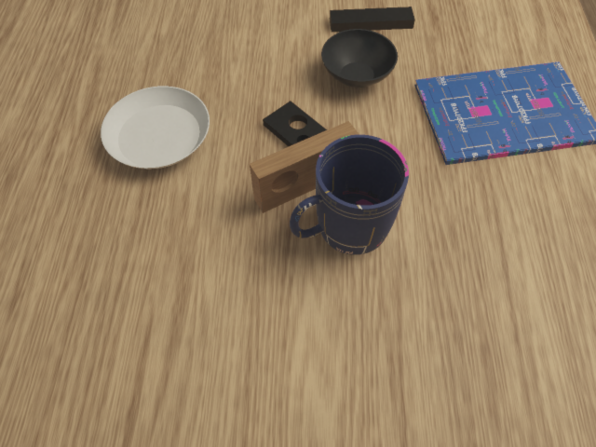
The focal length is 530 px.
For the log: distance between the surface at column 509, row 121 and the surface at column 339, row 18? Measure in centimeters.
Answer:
30.1
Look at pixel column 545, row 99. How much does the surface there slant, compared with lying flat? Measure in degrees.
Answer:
0
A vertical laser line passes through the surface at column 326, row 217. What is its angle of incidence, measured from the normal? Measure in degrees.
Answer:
88
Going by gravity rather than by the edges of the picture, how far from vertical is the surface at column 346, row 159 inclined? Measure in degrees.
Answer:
1
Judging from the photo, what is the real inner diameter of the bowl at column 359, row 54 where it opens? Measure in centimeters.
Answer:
10.1
